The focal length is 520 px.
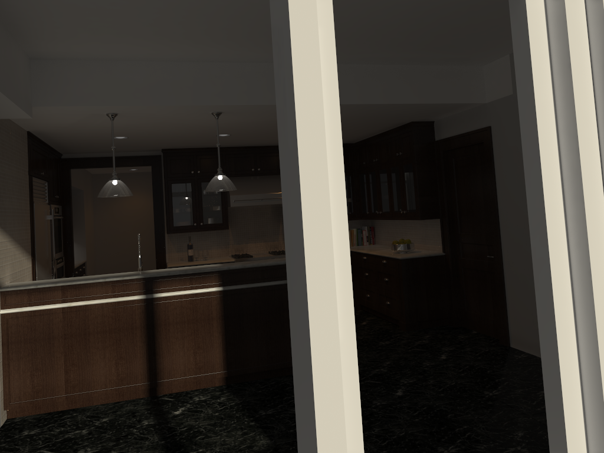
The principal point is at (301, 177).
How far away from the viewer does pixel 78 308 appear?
446 centimetres

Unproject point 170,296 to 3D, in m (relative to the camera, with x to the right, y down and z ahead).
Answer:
(-1.18, 1.07, 4.68)

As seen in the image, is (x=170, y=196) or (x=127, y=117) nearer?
(x=127, y=117)

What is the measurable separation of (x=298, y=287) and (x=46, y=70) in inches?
163

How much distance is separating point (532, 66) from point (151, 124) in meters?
4.79

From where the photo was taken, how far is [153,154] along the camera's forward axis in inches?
312

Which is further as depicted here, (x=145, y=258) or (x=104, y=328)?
(x=145, y=258)

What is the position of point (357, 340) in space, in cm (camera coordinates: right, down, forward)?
(66, 191, 612)

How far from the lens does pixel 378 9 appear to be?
12.5ft

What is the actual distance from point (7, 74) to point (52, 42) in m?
0.50

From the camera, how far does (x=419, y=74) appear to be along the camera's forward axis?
545 centimetres

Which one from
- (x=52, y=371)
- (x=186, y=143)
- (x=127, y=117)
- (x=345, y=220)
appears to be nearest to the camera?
(x=345, y=220)

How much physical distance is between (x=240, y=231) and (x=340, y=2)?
5.17 meters

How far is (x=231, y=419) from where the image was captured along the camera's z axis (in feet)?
13.1

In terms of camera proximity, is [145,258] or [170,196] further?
[145,258]

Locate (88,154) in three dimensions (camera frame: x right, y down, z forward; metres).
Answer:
(-3.15, -0.33, 7.69)

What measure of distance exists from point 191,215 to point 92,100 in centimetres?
342

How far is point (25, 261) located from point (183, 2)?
130 inches

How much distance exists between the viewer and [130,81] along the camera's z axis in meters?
4.65

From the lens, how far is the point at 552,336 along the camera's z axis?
52.5 inches

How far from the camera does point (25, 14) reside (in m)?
3.49

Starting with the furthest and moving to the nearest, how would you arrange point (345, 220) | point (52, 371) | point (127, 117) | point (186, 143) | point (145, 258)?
point (145, 258)
point (186, 143)
point (127, 117)
point (52, 371)
point (345, 220)

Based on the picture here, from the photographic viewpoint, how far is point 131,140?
6680 millimetres
